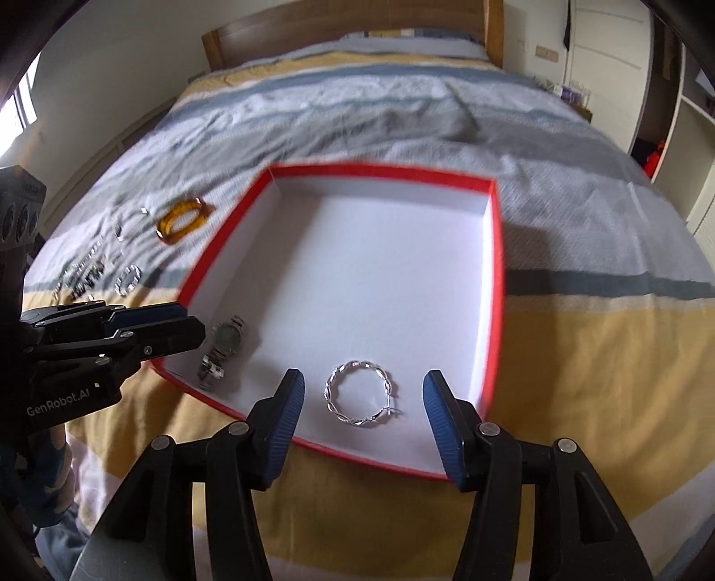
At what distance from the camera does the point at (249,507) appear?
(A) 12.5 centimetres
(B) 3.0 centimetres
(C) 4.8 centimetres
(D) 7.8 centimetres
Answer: (C) 4.8 centimetres
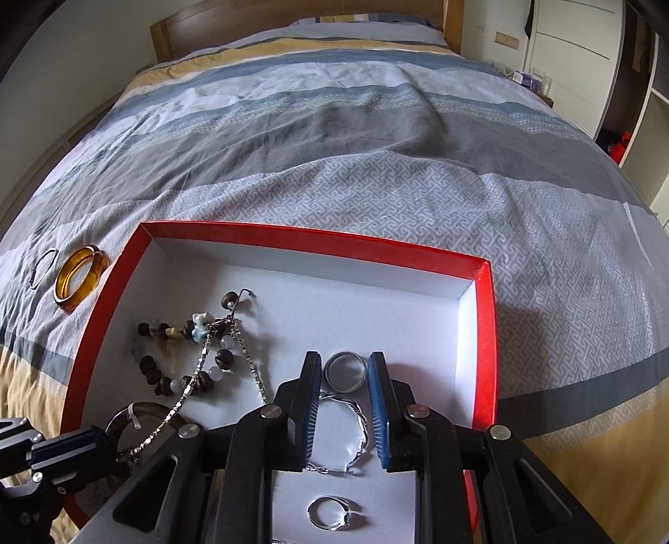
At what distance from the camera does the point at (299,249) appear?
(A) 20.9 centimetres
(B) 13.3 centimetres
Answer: (B) 13.3 centimetres
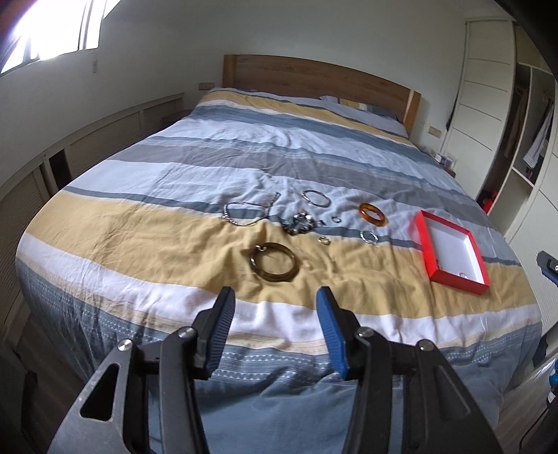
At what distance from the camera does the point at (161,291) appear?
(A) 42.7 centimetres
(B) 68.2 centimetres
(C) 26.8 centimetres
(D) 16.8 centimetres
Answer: (C) 26.8 centimetres
